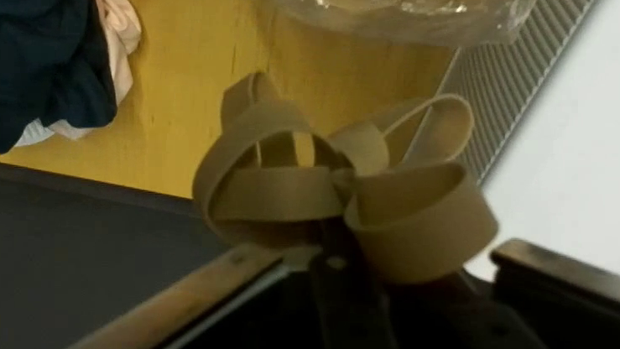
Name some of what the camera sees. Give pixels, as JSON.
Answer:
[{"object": "bands", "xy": [419, 229]}]

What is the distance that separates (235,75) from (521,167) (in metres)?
0.267

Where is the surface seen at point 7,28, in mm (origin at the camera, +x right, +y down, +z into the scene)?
(-207, -100, 402)

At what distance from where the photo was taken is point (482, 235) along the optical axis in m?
0.125

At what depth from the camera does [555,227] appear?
39.0cm

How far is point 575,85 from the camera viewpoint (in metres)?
0.335

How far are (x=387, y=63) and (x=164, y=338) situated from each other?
0.445 meters

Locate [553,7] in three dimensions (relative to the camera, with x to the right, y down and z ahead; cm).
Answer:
(12.6, -8.8, 34.0)

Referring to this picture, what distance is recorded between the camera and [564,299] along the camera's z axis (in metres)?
0.118

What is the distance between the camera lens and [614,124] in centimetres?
34.7

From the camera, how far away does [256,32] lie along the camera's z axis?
0.512m

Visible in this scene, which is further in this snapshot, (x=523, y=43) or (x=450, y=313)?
(x=523, y=43)

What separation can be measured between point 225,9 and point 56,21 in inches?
5.52

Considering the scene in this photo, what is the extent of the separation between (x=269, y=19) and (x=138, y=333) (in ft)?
1.427

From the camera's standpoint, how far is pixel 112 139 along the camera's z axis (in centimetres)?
59.8

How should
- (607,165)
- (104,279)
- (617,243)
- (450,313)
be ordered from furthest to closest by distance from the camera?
(104,279)
(617,243)
(607,165)
(450,313)

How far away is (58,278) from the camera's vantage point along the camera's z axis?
561 mm
